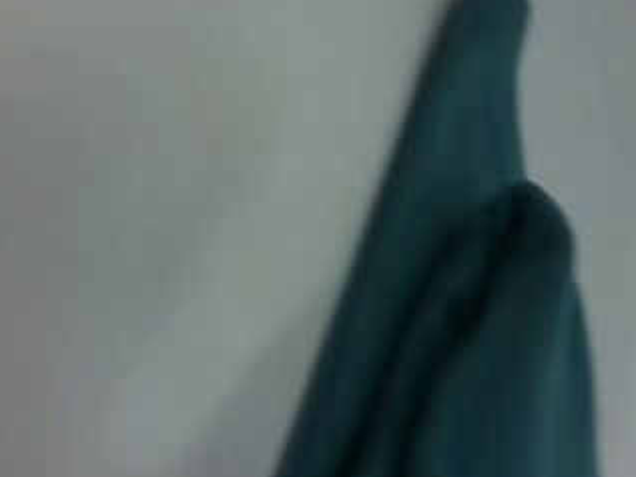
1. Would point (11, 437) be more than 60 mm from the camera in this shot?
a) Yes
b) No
a
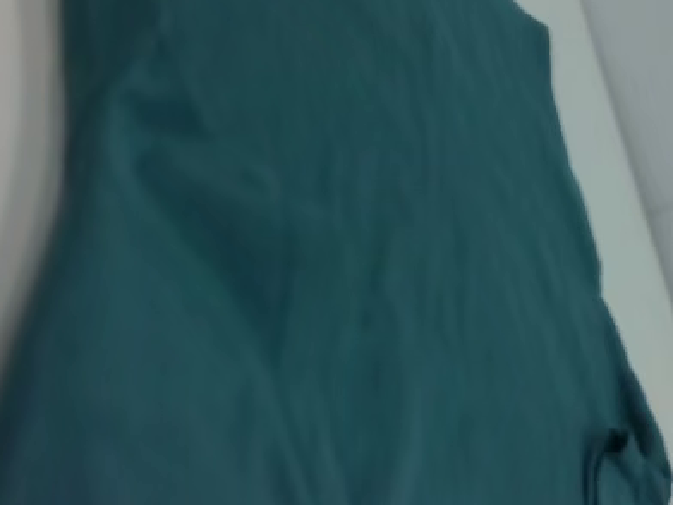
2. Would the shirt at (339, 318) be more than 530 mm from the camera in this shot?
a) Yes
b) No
b
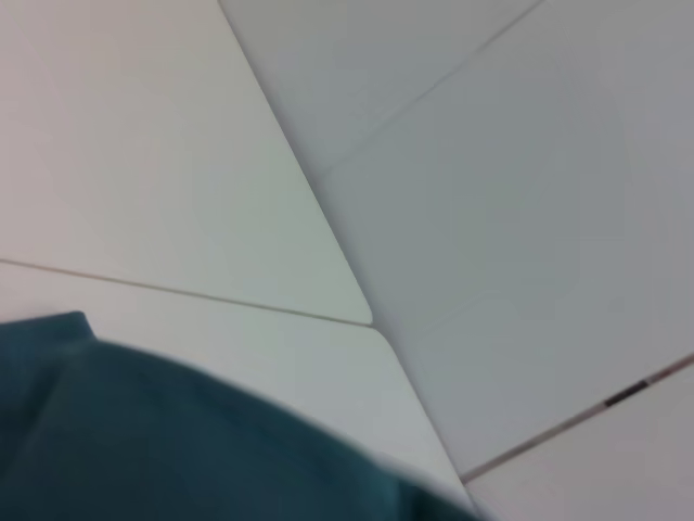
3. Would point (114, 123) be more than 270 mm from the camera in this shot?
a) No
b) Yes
b
